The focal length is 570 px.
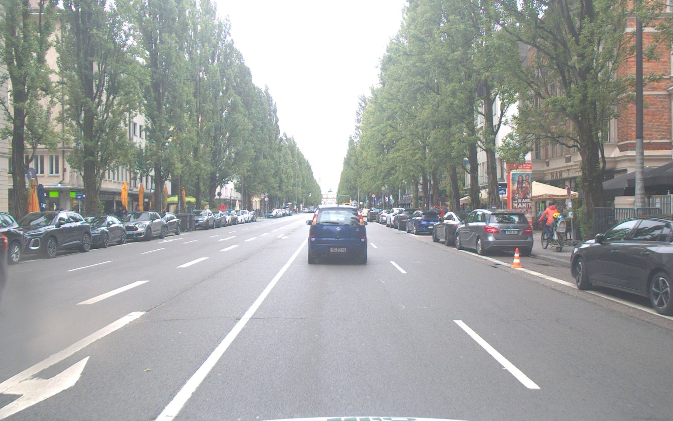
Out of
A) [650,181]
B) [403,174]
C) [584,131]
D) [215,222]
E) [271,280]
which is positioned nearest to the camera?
[271,280]

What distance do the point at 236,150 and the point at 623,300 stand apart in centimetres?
6989

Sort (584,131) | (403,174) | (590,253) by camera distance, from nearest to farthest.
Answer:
(590,253)
(584,131)
(403,174)

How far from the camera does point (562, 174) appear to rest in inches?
1692

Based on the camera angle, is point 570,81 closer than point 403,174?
Yes

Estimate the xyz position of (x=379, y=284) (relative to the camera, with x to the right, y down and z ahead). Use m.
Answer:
(0.76, 1.51, 11.61)

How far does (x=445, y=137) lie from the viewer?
37073 millimetres

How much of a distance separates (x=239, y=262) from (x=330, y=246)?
9.62 ft

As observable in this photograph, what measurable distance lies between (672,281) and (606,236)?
199 cm

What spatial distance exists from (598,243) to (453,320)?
4.55 metres

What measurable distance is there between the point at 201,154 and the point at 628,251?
55.6m

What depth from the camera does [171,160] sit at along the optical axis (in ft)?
169

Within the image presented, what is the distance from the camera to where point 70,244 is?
2162 centimetres

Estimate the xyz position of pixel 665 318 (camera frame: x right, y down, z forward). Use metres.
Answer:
(4.63, 1.52, 8.12)

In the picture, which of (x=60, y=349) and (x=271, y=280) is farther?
(x=271, y=280)

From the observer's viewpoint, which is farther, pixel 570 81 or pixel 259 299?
pixel 570 81

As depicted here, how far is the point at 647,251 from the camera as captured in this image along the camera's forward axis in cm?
899

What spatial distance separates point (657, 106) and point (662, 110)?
0.36m

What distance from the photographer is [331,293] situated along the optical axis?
10.3m

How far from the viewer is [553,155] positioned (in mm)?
45431

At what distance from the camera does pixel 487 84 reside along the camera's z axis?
35.9m

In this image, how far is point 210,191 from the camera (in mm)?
75027

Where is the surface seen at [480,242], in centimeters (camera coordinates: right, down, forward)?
(476, 115, 1948)
